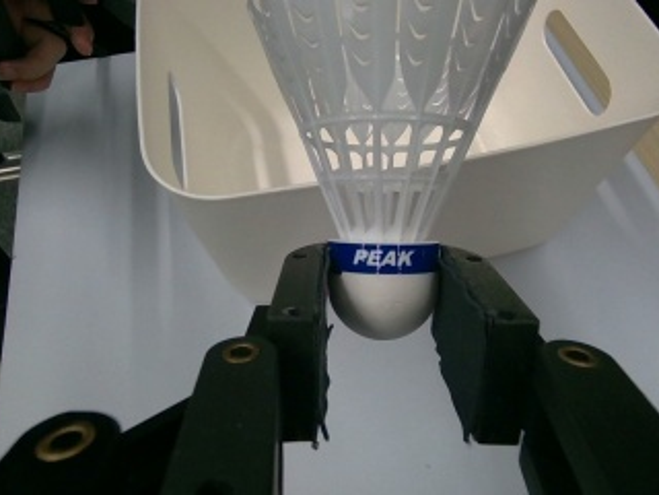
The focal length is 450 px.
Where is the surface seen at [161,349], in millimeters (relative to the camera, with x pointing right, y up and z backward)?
(-114, -70, -307)

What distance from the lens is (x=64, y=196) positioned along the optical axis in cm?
36.4

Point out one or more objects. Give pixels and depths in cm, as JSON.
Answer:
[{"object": "white plastic shuttlecock", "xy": [386, 155], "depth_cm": 8.8}]

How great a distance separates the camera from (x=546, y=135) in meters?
0.313

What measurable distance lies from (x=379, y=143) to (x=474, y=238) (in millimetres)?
212

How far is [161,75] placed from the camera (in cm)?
25.4

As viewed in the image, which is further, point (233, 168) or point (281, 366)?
point (233, 168)

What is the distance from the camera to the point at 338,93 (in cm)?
8.2

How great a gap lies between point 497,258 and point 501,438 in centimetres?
27.3

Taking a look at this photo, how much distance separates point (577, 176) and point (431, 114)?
189mm

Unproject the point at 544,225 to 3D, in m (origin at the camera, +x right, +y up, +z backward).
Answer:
(0.141, 0.014, -0.290)

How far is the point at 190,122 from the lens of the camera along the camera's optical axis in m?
0.293

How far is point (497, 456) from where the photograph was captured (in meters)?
0.270

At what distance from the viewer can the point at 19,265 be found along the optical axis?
33.8cm

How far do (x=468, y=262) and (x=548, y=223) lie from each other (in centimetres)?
22.7

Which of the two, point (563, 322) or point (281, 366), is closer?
point (281, 366)

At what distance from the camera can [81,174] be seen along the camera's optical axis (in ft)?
1.224

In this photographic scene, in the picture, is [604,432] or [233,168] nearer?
[604,432]
